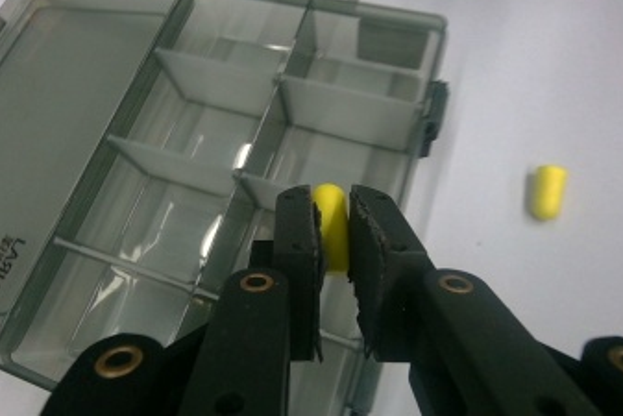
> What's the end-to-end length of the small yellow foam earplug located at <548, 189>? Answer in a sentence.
At its longest, the small yellow foam earplug located at <548, 189> measures roughly 1.0 inches.
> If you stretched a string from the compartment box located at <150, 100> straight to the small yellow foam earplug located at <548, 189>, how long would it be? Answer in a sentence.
The compartment box located at <150, 100> and the small yellow foam earplug located at <548, 189> sit about 7.4 inches from each other.
